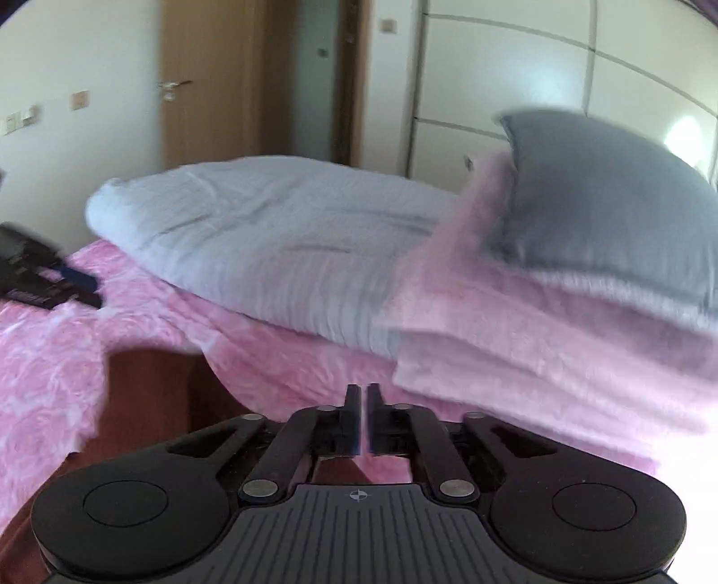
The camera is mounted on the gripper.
**does pixel x=107, y=250 sit closer to the lens than pixel x=440, y=115 does**
Yes

**Let me know the depth of pixel x=457, y=111.**
About 1.63 m

**What depth does the camera see pixel x=530, y=55 at?**
About 1.23 m

**If I'm looking through this camera, how far away is pixel x=418, y=49?**
About 1.51 m

**Estimate the distance between the camera and pixel x=588, y=528.**
About 0.04 m

**Measure how far pixel x=530, y=55 and pixel x=440, y=115 are from each other.**
About 0.70 m

